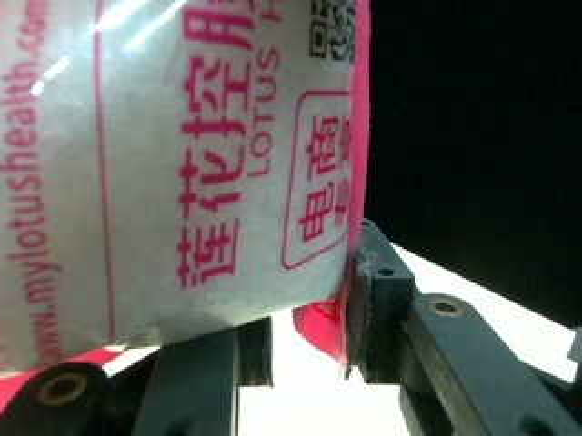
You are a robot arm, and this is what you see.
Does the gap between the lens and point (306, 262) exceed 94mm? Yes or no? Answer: No
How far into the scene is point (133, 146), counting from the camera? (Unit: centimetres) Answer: The distance between the lens and point (133, 146) is 4.7cm.
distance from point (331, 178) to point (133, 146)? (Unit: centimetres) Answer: The 3D distance between point (331, 178) and point (133, 146) comes to 3.2cm.
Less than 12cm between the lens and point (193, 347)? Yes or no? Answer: Yes
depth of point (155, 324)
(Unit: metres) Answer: Point (155, 324) has a depth from the camera of 0.060m.
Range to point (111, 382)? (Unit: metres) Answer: The depth of point (111, 382) is 0.061m.
